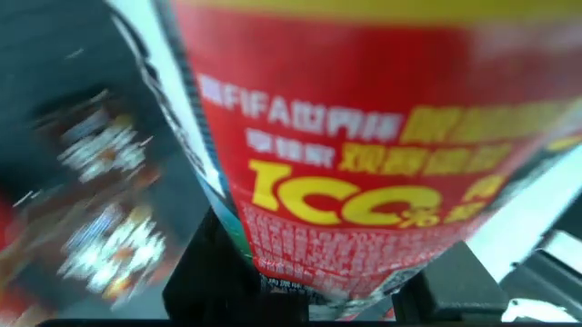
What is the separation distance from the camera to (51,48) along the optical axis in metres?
0.269
